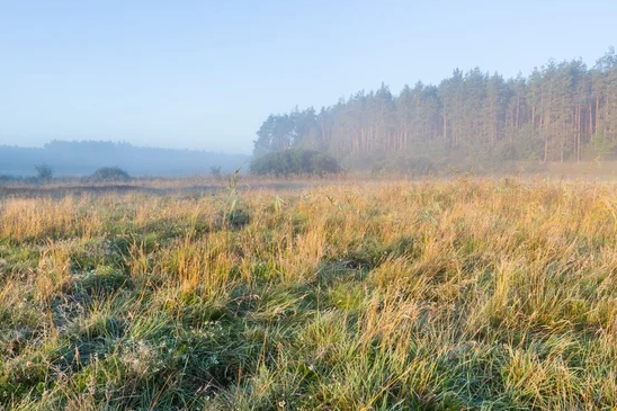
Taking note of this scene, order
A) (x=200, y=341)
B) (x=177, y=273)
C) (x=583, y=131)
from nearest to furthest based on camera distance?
(x=200, y=341) < (x=177, y=273) < (x=583, y=131)

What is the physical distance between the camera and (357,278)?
132 inches

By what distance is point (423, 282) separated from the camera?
9.59 ft

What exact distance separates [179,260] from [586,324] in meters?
3.37

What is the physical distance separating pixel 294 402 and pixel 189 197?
395 inches

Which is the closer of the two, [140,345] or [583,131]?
[140,345]

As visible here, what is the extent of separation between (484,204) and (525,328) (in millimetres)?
5112

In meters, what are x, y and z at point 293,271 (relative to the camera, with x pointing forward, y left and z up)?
(3.22, 0.14, -0.60)

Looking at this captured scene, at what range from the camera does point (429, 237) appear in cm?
432

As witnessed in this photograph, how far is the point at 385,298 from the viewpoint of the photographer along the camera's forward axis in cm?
261

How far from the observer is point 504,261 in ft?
10.4

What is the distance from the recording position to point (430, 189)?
9.25 meters

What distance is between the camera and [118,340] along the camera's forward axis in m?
2.12

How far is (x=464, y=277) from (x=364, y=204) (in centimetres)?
396

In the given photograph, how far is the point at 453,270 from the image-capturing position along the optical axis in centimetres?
332

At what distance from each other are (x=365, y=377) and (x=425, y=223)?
12.2ft

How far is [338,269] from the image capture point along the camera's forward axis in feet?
11.5

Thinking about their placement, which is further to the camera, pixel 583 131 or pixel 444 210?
pixel 583 131

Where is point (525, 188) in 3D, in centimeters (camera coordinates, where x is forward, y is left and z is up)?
(865, -535, 41)

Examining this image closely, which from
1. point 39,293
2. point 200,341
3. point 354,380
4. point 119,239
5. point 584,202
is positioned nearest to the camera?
point 354,380

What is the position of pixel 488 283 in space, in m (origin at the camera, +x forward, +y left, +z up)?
(2.94, -1.50, -0.65)

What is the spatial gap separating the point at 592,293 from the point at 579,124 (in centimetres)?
5174

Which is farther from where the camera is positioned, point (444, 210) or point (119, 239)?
point (444, 210)
